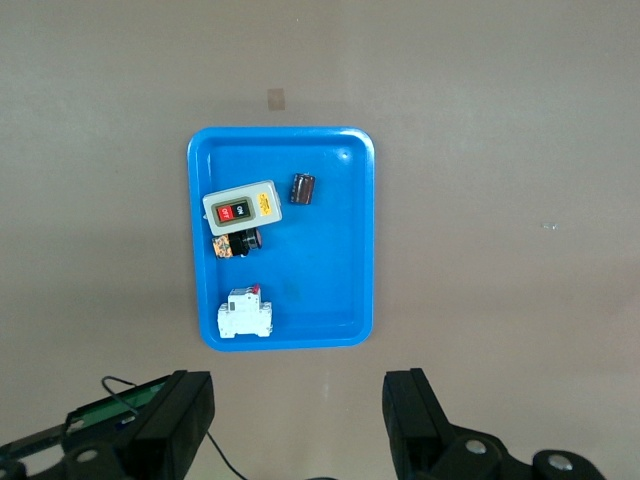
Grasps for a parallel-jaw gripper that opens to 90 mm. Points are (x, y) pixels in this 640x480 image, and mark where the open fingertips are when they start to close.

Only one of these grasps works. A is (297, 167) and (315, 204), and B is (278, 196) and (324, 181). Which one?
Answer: A

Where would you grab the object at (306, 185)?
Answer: [[286, 185], [319, 191]]

